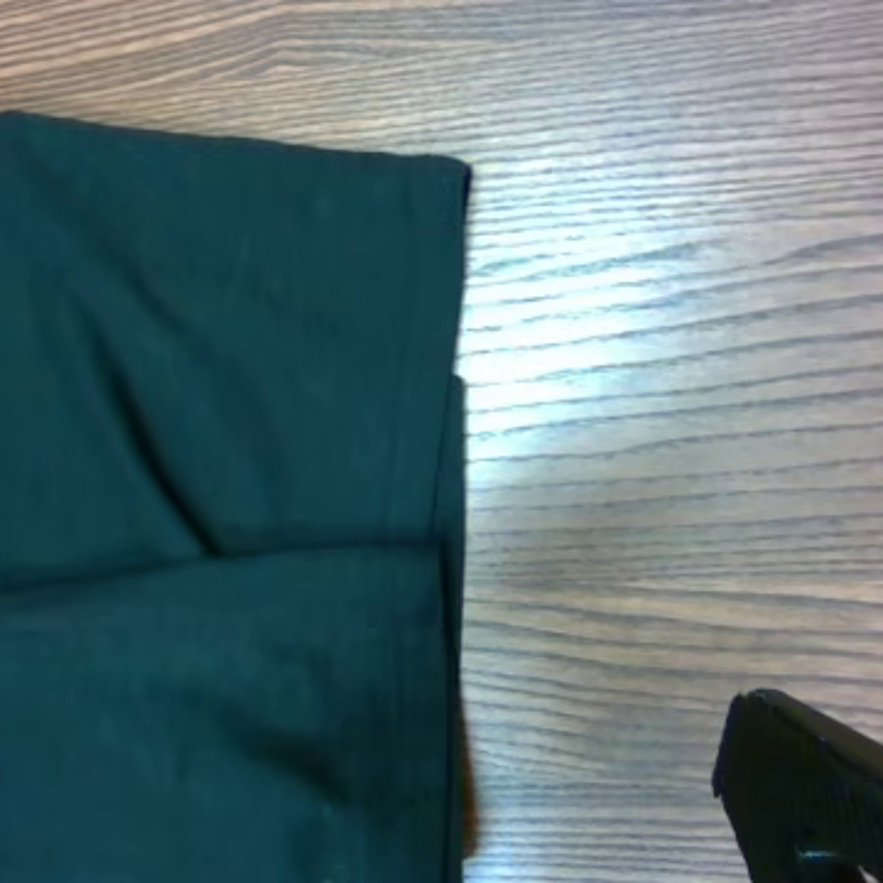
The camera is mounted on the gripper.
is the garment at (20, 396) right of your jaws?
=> no
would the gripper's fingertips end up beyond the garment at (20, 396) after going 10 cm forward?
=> no
